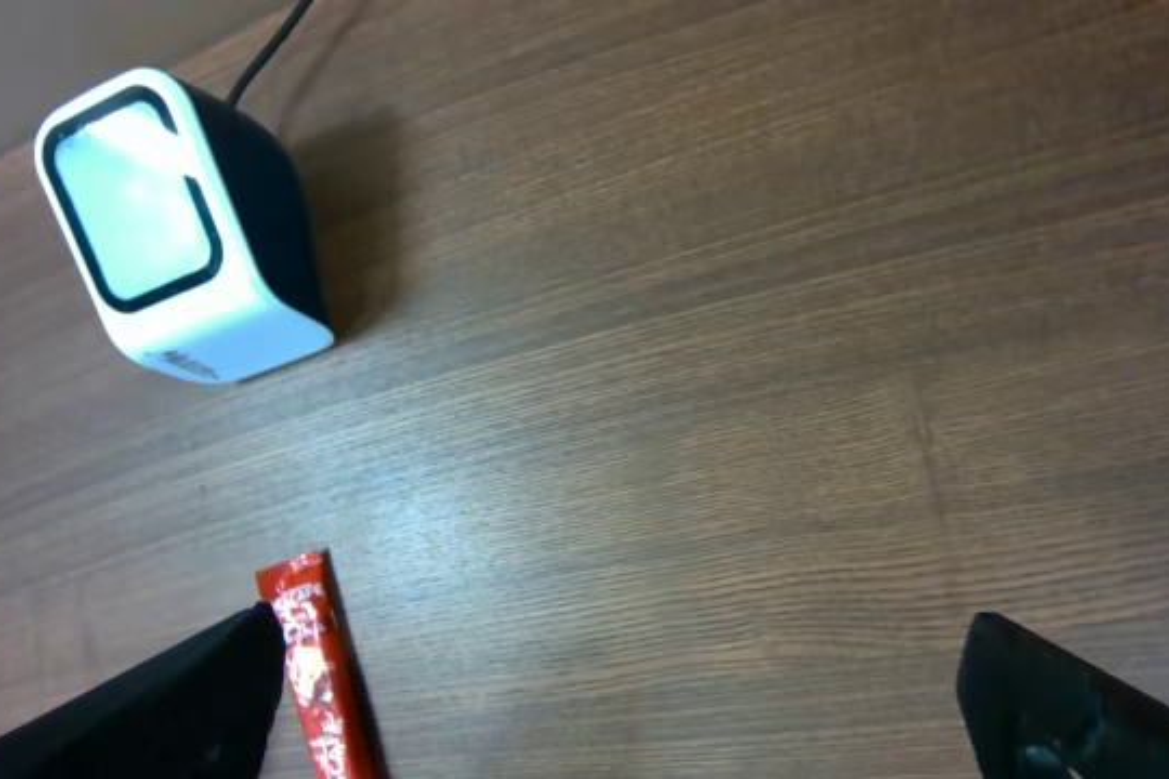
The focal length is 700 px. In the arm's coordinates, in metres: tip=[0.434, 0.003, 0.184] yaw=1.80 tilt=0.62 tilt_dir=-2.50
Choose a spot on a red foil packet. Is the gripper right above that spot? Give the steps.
Red foil packet: pixel (293, 583)
Where the gripper would land: (758, 538)
Gap right in the picture ≈ -0.222 m
Gap up in the picture ≈ -0.027 m
Picture right, in the arm's axes = (cos(yaw), sin(yaw)) = (cos(1.80), sin(1.80)) = (-0.227, 0.974)
Picture up, in the arm's axes = (-sin(yaw), cos(yaw)) = (-0.974, -0.227)
Move = gap right × picture right + gap up × picture up = -0.222 × (-0.227, 0.974) + (-0.027) × (-0.974, -0.227) = (0.077, -0.210) m
Target = tip + move = (0.434, 0.003) + (0.077, -0.210) = (0.511, -0.207) m
Length of the move = √(0.077² + (-0.210)²) = 0.224 m
Lined up (within 0.02 m)? 0.224 ≥ 0.02, so no
